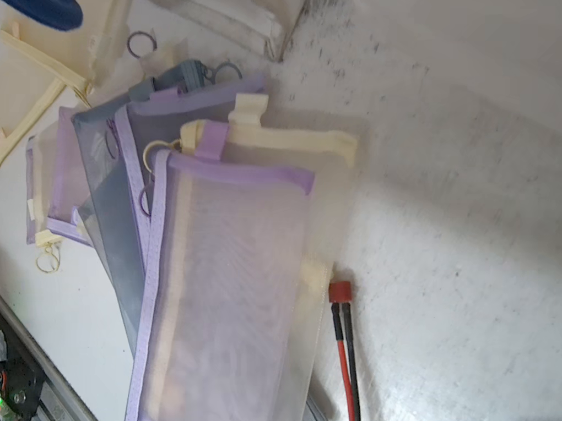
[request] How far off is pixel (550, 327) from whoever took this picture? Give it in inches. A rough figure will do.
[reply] 7 inches
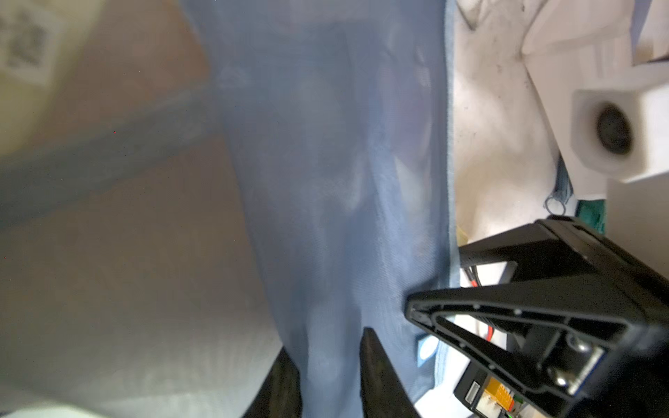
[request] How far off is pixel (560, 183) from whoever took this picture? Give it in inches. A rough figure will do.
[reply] 11 inches
